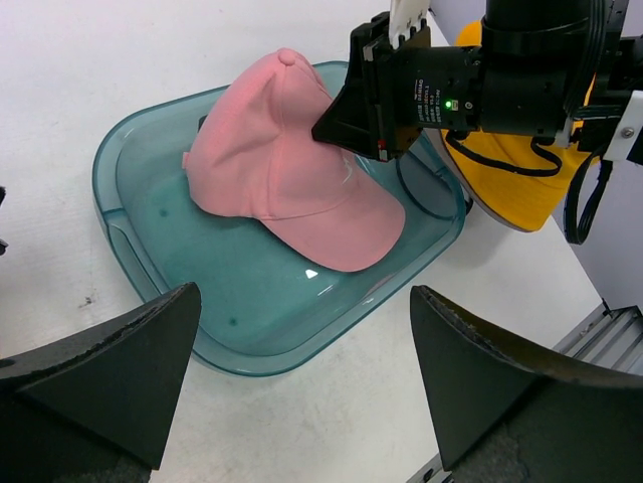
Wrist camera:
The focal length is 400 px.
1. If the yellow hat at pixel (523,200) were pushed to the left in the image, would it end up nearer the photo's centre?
Yes
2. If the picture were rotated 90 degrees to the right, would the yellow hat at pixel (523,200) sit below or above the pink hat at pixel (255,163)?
Below
